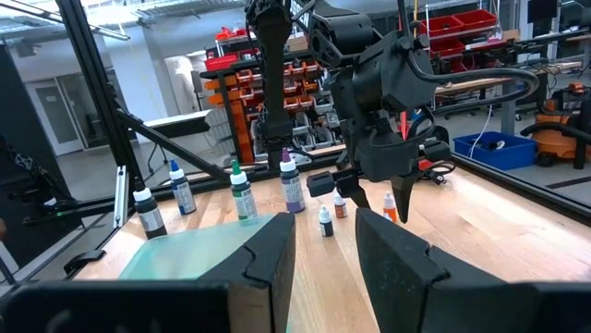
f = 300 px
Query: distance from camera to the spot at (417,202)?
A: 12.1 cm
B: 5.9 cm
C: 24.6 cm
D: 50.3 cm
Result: D: 50.3 cm
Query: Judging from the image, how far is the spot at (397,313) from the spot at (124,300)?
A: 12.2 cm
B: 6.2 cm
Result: B: 6.2 cm
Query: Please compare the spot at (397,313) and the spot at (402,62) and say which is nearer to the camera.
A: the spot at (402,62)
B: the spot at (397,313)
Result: B: the spot at (397,313)
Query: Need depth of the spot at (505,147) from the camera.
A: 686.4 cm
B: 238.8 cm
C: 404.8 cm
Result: B: 238.8 cm
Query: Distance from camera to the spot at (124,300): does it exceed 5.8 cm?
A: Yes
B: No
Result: B: No
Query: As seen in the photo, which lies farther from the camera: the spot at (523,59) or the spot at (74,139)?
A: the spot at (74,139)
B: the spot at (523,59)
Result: A: the spot at (74,139)
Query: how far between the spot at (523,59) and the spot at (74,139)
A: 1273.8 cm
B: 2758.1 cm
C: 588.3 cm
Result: C: 588.3 cm
